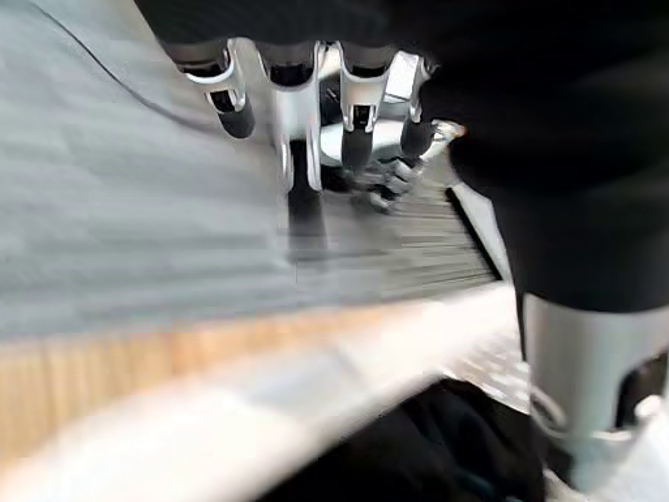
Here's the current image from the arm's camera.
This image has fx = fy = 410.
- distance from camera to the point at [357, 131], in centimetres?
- Its depth is about 18.5 centimetres.
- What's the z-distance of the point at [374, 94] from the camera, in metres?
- I'd estimate 0.163 metres.
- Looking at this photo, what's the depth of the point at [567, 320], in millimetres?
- About 66 millimetres.
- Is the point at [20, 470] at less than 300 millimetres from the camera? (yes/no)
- Yes
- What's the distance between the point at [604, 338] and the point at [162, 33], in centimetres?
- They're about 10.1 centimetres apart.
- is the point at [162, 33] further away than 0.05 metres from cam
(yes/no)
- Yes
